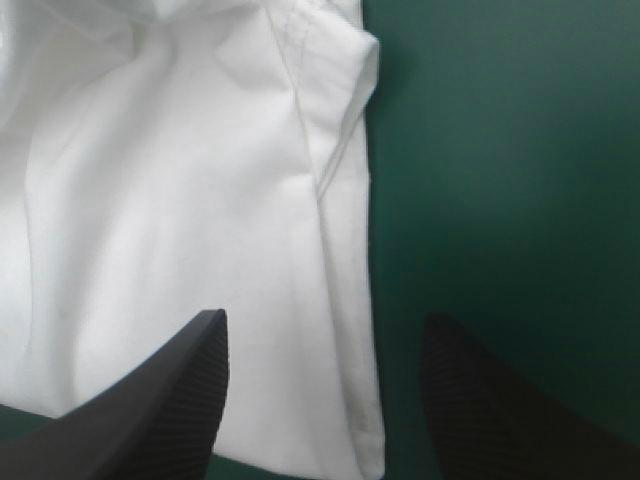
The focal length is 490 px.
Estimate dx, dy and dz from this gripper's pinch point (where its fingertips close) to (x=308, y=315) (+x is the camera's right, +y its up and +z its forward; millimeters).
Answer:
(-5, 2, 26)

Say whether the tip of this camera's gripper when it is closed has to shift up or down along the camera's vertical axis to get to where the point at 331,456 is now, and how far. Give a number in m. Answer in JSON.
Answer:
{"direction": "down", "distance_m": 0.042}

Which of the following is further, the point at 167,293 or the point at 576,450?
the point at 167,293

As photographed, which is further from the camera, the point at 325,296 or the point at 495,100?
the point at 325,296

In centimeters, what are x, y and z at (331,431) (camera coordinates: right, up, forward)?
(0.4, -6.6, 15.3)

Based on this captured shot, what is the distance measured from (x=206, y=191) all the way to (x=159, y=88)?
0.039 meters

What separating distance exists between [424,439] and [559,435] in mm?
78

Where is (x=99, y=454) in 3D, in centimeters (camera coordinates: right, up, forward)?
(-2.8, -3.0, 6.3)

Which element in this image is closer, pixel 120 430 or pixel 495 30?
pixel 120 430

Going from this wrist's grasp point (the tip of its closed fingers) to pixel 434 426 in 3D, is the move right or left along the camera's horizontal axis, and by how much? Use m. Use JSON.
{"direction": "right", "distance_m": 0.024}

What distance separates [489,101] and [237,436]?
12.5cm

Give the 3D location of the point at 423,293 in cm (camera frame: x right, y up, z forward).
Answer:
(2.9, -2.1, 13.6)

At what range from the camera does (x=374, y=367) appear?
145 mm

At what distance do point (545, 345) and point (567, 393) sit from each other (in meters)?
0.012

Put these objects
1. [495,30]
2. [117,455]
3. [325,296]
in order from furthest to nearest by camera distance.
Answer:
[325,296] > [495,30] > [117,455]

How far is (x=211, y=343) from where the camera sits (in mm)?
104

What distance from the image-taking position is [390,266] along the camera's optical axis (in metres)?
0.140

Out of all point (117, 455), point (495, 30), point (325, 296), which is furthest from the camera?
point (325, 296)

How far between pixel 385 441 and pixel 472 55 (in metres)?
0.111

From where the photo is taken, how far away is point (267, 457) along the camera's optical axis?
156mm

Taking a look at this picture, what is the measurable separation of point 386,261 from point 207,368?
6.0 cm

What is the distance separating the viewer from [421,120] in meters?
0.131

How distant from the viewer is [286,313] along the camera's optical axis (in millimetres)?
151

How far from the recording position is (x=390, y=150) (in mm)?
136

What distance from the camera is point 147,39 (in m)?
0.164

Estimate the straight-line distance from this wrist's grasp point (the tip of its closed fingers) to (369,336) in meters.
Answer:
0.026

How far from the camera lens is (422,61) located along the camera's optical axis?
0.129m
